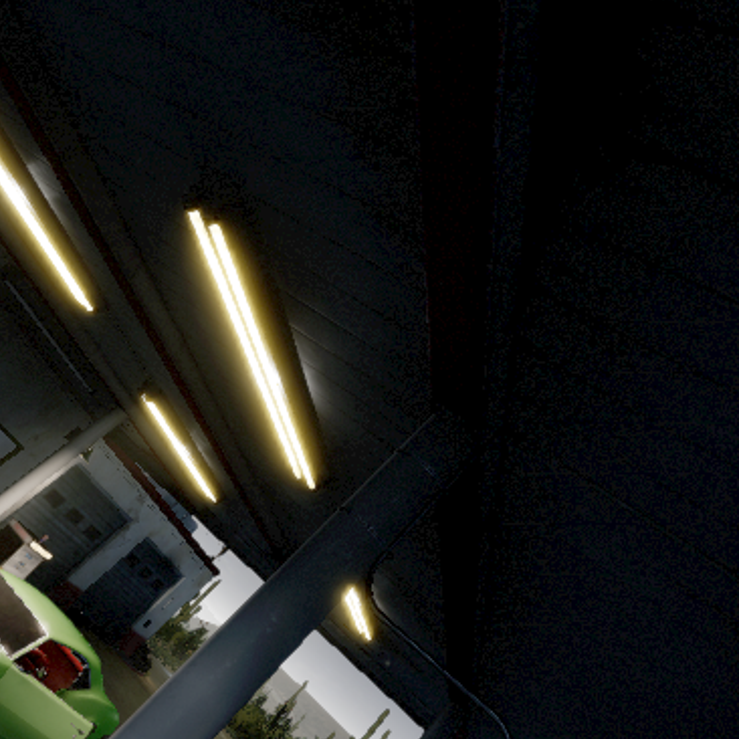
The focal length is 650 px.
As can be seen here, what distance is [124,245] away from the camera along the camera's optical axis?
5.37m

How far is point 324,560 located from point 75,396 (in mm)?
13916

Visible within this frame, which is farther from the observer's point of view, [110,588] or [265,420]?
[110,588]

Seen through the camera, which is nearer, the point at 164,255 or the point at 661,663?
the point at 661,663

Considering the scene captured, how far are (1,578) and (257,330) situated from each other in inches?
259

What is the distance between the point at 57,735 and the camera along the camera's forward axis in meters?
7.68

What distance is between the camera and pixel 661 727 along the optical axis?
413cm

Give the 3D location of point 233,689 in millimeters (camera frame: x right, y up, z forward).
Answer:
(-497, -1191, 2356)

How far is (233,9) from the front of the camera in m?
2.62

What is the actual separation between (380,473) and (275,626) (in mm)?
772

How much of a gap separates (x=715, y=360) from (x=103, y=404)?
14712 mm

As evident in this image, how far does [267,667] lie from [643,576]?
1869 millimetres

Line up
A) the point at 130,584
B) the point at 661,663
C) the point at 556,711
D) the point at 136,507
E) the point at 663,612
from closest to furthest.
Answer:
the point at 663,612
the point at 661,663
the point at 556,711
the point at 136,507
the point at 130,584

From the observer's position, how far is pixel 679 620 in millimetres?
3085

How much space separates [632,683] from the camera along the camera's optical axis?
13.1 ft

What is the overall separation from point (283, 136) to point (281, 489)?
17.7 feet

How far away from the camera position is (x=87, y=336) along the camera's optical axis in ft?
32.9

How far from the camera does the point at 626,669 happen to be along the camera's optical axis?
392 cm

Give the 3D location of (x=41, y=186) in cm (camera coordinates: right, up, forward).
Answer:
(-300, 166, 635)

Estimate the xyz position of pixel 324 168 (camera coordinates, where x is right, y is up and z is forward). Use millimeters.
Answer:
(-182, 845, 2847)

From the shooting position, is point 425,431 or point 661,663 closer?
point 425,431

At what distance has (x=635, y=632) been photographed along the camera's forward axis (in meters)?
3.52

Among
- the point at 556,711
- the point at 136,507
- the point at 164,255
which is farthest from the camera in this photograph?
the point at 136,507
